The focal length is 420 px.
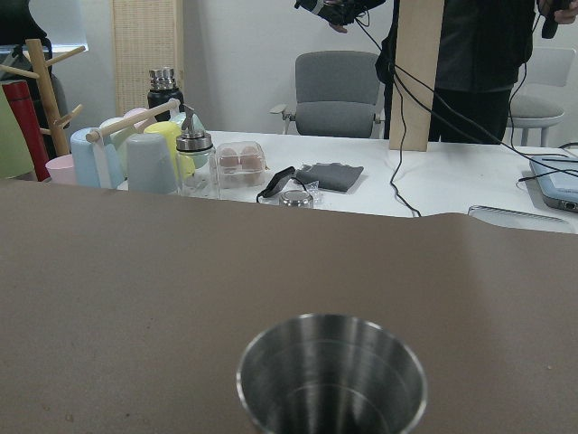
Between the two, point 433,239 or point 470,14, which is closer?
point 433,239

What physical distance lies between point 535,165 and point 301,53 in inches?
65.53

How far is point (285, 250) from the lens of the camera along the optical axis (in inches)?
17.13

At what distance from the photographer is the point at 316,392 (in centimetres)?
22.5

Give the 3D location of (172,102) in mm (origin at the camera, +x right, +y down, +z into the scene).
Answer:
(-218, -217, 780)

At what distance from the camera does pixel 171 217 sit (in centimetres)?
50.8

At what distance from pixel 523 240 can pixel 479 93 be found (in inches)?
36.29

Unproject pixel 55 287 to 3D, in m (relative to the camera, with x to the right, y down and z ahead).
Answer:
(-0.215, 0.062, 0.386)

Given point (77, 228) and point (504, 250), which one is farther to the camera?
point (77, 228)

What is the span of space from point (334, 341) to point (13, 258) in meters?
0.38

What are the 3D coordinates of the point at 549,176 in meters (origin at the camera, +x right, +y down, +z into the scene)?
(0.490, -0.080, 0.789)

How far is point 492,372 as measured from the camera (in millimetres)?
285

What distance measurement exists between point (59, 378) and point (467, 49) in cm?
124.1

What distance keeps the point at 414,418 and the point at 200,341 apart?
0.18m

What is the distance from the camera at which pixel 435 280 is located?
0.38 metres

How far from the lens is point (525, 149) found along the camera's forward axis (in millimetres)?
1035

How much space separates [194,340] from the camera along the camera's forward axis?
0.32 metres

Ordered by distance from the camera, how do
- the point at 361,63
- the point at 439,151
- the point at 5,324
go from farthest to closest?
the point at 361,63 → the point at 439,151 → the point at 5,324

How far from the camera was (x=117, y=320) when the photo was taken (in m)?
0.34

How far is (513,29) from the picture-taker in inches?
44.36

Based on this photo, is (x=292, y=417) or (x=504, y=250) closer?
(x=292, y=417)

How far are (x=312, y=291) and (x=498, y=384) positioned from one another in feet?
0.52

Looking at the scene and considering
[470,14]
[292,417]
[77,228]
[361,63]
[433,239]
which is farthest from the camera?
[361,63]
